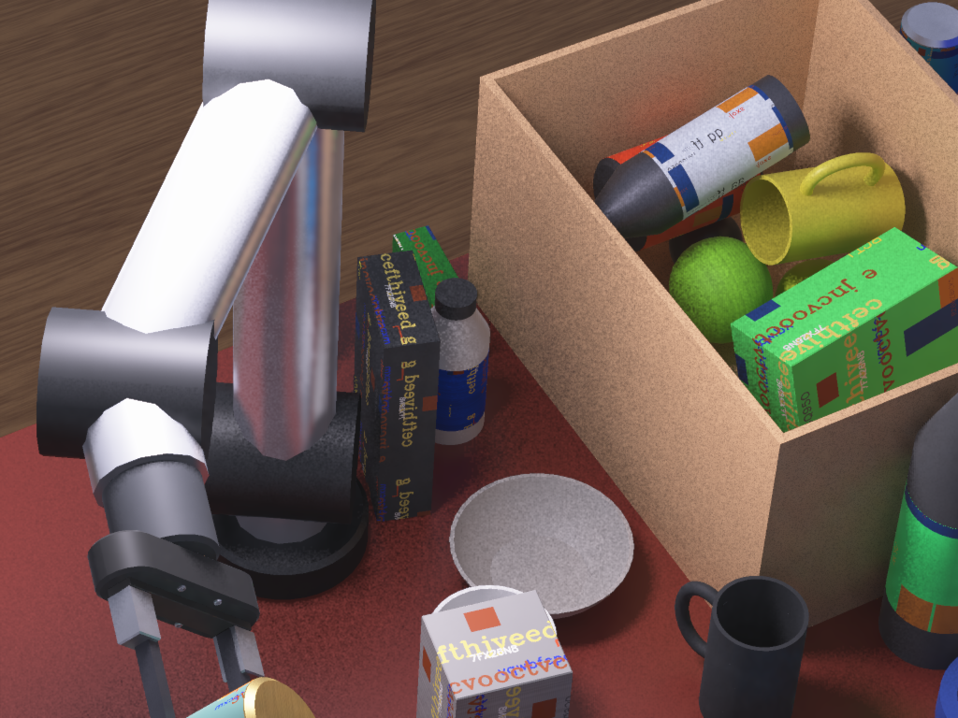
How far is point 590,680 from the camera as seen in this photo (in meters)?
2.464

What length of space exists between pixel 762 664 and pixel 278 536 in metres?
0.358

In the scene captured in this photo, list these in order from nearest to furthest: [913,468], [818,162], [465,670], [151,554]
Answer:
[151,554] < [465,670] < [913,468] < [818,162]

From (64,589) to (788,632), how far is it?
509 mm

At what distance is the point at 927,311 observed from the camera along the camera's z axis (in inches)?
100.85

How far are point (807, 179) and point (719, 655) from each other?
388 millimetres

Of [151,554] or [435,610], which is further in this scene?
[435,610]

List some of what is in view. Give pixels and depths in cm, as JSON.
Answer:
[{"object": "box", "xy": [396, 384], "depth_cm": 245.1}, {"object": "bottle", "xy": [460, 362], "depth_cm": 254.5}]

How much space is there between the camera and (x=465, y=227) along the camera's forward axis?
12.295 feet

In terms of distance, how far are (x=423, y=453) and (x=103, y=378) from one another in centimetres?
41.3

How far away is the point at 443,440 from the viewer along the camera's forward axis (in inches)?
102.60

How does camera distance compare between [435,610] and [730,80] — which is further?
[730,80]

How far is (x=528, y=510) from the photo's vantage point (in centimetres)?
254.8

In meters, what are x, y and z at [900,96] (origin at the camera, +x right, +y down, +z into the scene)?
(0.312, -0.194, 2.628)

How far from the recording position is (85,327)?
216.4 centimetres

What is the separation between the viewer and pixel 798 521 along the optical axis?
240.3 centimetres

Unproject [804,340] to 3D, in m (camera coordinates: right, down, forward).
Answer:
(0.231, -0.013, 2.521)

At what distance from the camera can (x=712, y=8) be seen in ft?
8.628
